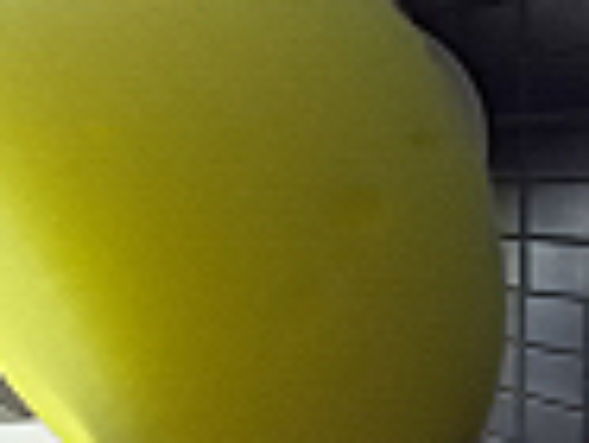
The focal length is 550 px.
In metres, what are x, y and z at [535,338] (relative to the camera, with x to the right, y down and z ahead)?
(0.217, 0.108, 0.564)

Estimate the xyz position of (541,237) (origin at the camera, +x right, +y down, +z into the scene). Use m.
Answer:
(0.213, 0.013, 0.539)

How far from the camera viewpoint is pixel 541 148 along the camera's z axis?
52.1 centimetres

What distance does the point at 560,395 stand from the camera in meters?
0.56

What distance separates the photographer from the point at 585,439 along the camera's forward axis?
560 mm

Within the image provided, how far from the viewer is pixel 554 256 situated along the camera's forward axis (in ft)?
1.76

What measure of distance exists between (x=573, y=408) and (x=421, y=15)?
386 millimetres

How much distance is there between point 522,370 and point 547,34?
30.6 cm

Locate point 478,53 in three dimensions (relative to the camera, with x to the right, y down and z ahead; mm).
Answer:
(160, -151, 531)

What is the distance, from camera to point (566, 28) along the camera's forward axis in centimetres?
49.1

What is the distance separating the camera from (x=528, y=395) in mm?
581

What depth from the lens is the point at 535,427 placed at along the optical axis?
0.58 m

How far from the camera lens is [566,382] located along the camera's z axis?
0.56 meters

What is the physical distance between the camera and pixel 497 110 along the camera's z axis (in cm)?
53.4
